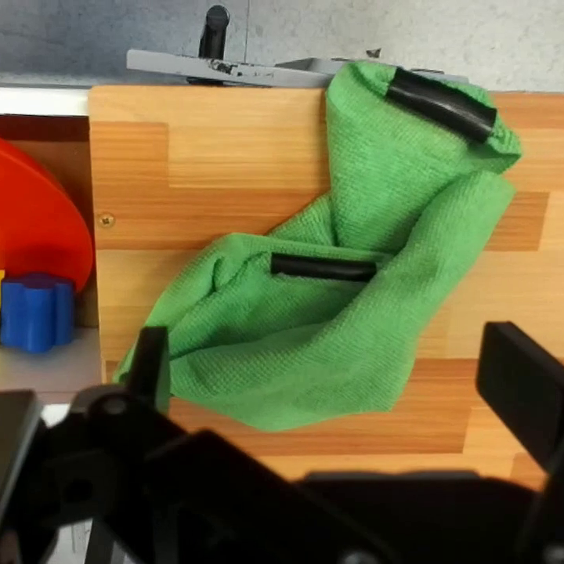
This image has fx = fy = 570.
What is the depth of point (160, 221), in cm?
28.3
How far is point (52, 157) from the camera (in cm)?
33.2
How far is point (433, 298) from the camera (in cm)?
25.3
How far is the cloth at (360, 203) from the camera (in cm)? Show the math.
True size ~ 18.2 cm
Opposite edges: (237, 420), (432, 78)
Apparent size = sqrt((432 - 237)**2 + (420 - 78)**2) = 394 px
Depth = focal length * true size / apparent size = 570 * 18.2 / 394 = 26.3 cm
